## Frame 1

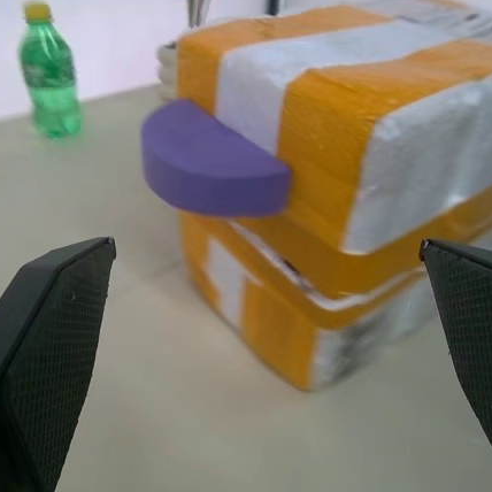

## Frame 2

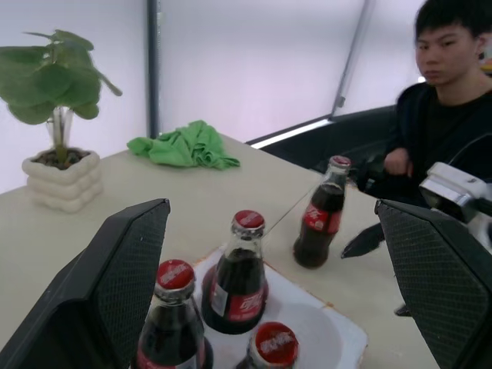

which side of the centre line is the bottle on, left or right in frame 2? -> Right.
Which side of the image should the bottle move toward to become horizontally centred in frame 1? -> Right.
